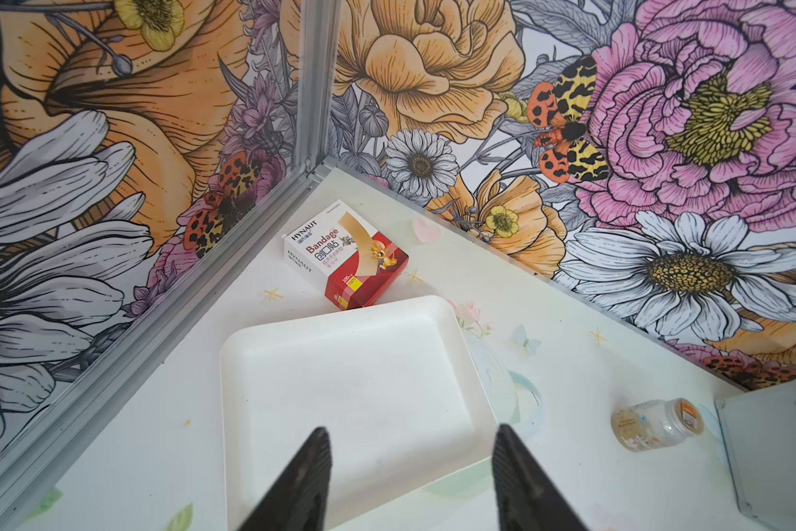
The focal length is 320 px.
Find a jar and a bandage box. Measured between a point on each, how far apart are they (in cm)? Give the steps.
Jar: at (652, 425), depth ≈ 40.8 cm
Bandage box: at (344, 255), depth ≈ 41.6 cm
Offset in the image plane ≈ 44.2 cm
Depth offset = 41.6 - 40.8 = 0.8 cm
Straight-line distance = √(offset in the image plane² + depth offset²) = √(44.2² + 0.8²) = 44.2 cm
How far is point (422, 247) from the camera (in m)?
0.530
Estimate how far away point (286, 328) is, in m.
0.362
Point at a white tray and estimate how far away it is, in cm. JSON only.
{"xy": [369, 373], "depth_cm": 38.8}
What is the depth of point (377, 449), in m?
0.346
